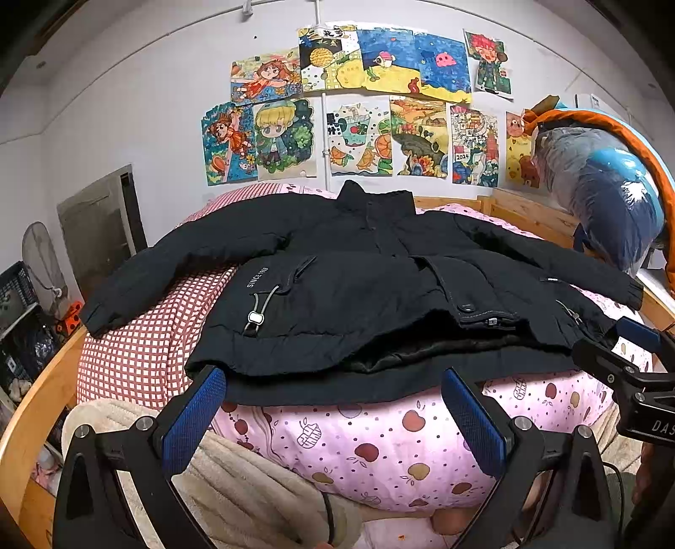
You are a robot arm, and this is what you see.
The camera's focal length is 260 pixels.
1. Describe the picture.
A black jacket is spread out on a bed with patterned bedding, below a white wall covered in colorful pictures, with black and blue gripper jaws in the foreground.
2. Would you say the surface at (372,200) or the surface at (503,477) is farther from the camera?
Farther: the surface at (372,200)
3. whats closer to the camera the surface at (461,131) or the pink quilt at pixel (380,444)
The pink quilt at pixel (380,444), I think.
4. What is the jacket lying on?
The jacket is lying on pink patterned and red-and-white checked bedding.
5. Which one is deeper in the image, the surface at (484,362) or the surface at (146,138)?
The surface at (146,138) sits farther back.
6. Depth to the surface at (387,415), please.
Estimated at 7.7 inches.
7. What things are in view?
In view are a black jacket, patterned bedding, a wooden bed frame, colorful pictures on the wall, a fan, stuffed bags and black gripper jaws with blue pads.
